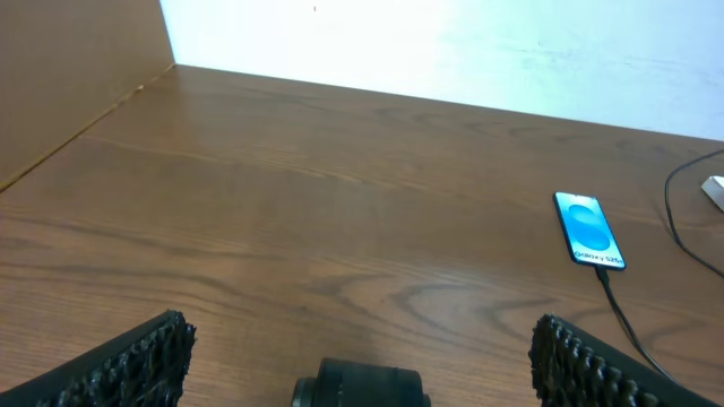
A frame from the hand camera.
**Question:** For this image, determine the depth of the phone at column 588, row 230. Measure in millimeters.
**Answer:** 570 millimeters

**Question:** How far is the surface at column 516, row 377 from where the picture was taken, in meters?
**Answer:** 0.400 meters

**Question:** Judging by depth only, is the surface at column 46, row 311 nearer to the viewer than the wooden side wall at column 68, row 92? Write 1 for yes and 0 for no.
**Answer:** 1

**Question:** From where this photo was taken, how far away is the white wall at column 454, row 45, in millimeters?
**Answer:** 782 millimeters

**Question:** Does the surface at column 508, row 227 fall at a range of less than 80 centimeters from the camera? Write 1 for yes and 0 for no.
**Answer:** 1

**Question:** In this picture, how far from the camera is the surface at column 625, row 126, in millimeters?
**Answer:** 852 millimeters

